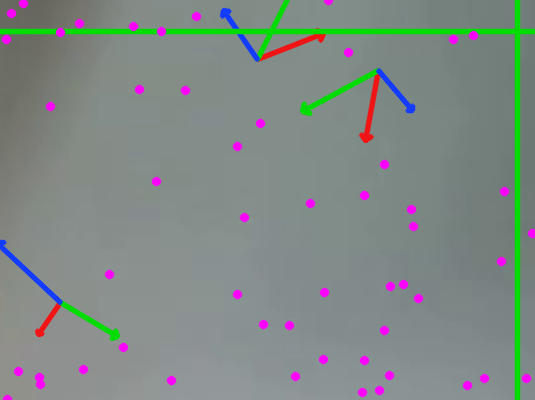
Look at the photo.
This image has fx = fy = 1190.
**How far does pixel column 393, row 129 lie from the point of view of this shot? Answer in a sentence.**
Its depth is about 29.3 cm.

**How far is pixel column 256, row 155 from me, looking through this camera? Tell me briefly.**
Depth: 29.8 cm.

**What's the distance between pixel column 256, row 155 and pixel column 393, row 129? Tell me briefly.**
Close to 3.5 cm.

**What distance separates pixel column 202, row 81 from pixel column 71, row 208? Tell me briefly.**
Close to 4.6 cm.

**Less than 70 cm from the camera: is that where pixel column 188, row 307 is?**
Yep

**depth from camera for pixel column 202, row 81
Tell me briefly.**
Approximately 30.2 cm.

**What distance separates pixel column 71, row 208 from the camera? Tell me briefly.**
Depth: 30.5 cm.

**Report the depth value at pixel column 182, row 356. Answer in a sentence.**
That's 29.8 cm.

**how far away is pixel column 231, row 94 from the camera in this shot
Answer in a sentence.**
Pixel column 231, row 94 sits about 30.0 cm away.

